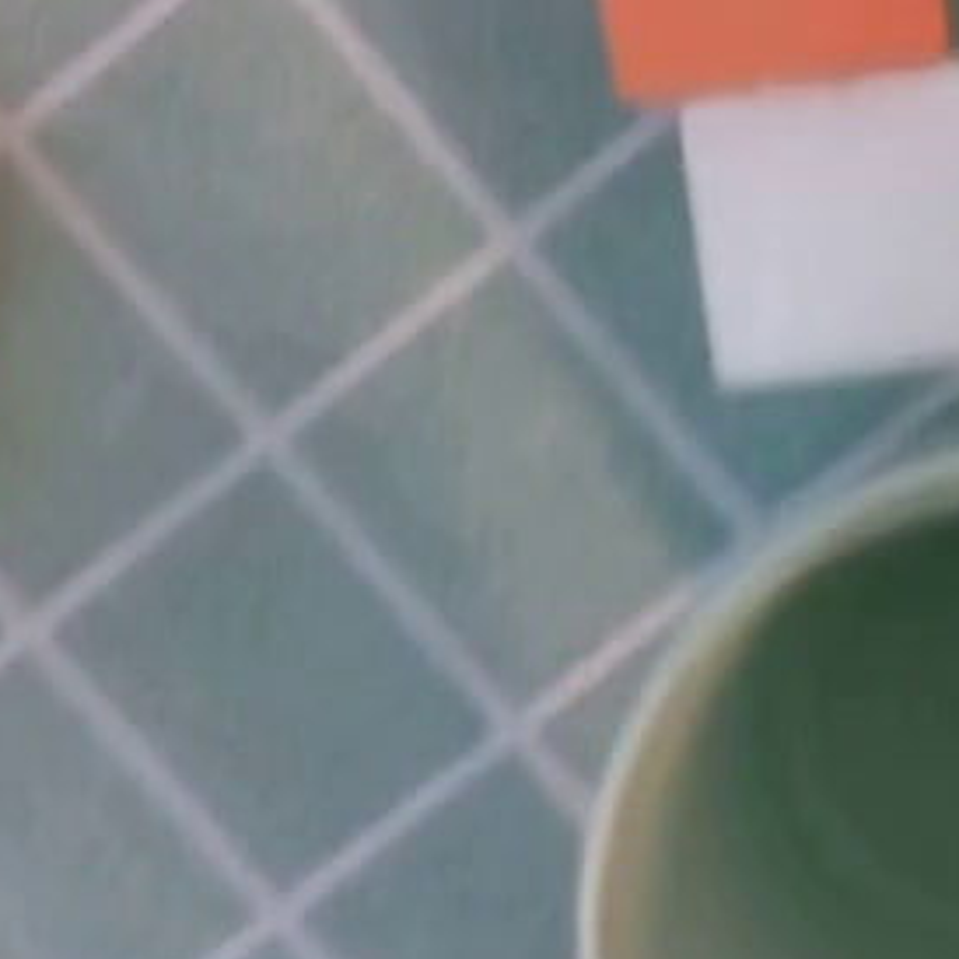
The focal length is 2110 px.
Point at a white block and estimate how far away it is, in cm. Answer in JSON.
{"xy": [852, 218], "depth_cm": 23.0}
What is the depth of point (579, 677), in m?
0.266
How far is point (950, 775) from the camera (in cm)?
26.0
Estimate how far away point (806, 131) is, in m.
0.228
